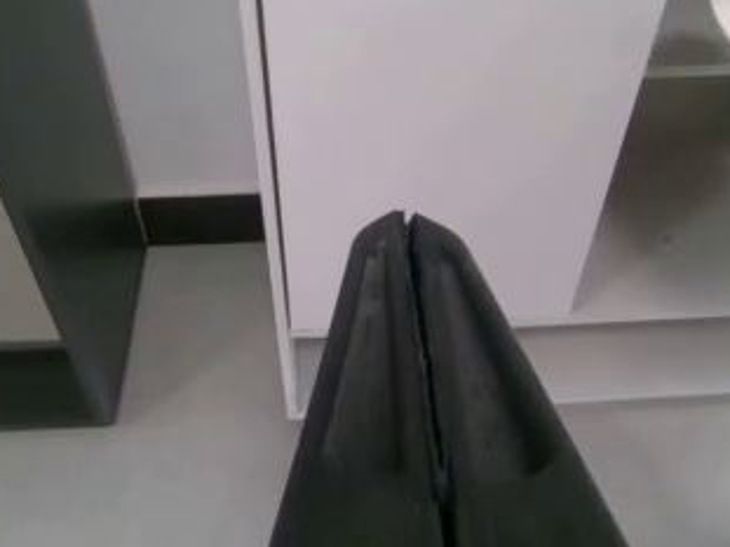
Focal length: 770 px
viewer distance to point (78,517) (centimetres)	67.2
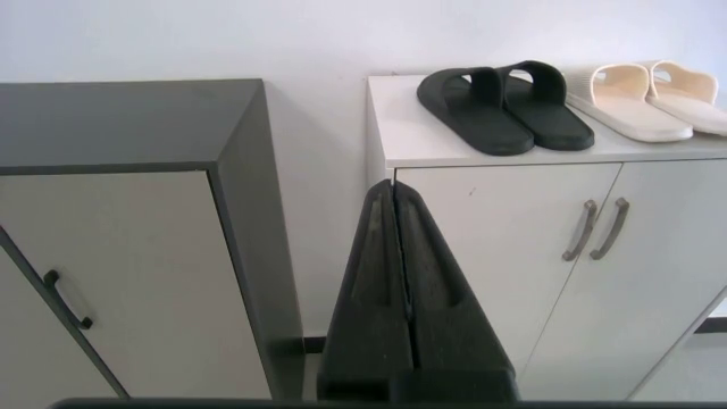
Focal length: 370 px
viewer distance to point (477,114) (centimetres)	42.3
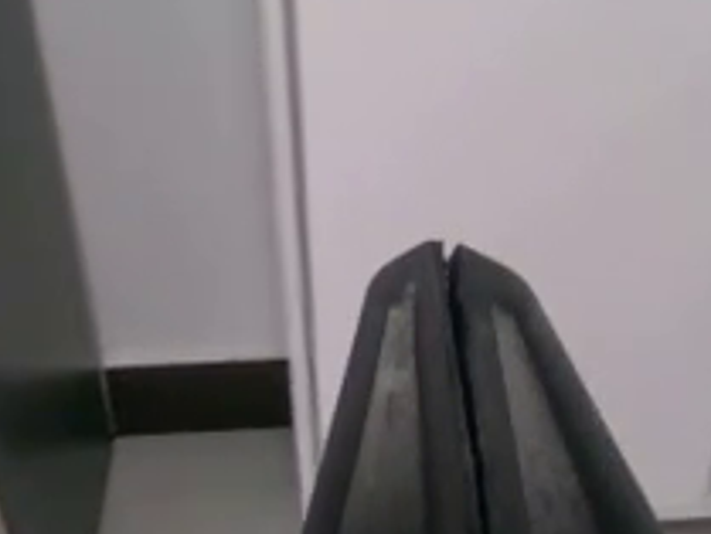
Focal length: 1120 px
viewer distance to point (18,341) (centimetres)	67.3
